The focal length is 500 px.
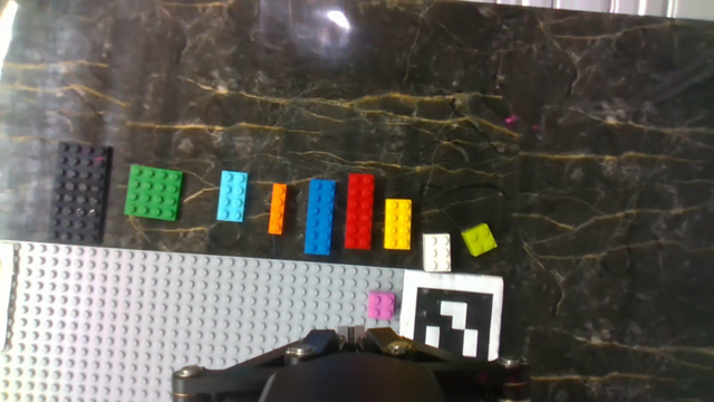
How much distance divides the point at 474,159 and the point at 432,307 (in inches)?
4.01

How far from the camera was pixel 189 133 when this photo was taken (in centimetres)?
32.9

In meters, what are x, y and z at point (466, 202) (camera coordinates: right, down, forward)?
(0.071, 0.004, 0.334)

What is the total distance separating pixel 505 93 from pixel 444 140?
52 millimetres

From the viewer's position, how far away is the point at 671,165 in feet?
1.115

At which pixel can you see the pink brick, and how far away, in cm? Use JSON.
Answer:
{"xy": [382, 304], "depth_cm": 32.6}

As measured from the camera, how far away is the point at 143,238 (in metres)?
0.327

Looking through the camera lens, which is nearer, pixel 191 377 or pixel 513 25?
pixel 191 377

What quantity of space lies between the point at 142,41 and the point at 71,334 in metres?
0.193

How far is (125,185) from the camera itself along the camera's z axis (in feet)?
1.073

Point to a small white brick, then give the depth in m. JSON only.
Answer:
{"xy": [436, 251], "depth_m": 0.325}

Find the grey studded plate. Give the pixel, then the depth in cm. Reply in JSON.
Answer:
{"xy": [167, 318], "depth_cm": 32.7}

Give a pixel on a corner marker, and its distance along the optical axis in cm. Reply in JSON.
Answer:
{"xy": [452, 318], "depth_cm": 33.0}

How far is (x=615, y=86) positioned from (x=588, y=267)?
0.122m

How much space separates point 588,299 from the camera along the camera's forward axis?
336 mm

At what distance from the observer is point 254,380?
125 millimetres

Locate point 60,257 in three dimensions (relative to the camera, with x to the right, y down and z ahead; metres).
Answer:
(-0.192, 0.039, 0.324)

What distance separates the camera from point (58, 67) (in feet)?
1.074

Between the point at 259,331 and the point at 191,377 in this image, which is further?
the point at 259,331

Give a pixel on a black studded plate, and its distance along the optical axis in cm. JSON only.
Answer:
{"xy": [80, 192], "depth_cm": 32.4}

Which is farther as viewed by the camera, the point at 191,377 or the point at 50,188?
the point at 50,188

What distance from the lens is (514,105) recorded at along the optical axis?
0.336 metres
